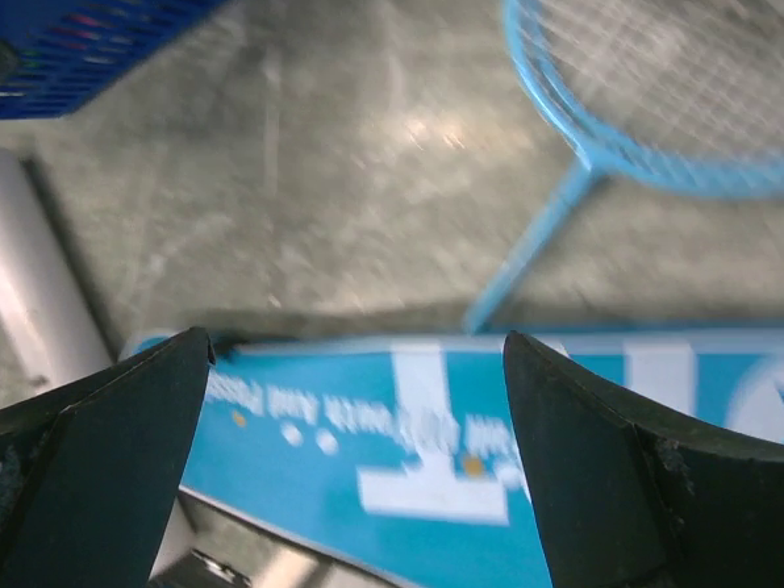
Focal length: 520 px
depth reading for the long white tube near [1, 226] ... 43.2 cm.
lateral move to align with the long white tube near [1, 226] ... Left: 31.1 cm.
fingertips to the blue plastic basket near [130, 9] along approach axis ... 23.8 cm.
claw tip to the light-blue-framed racket distance ... 20.3 cm.
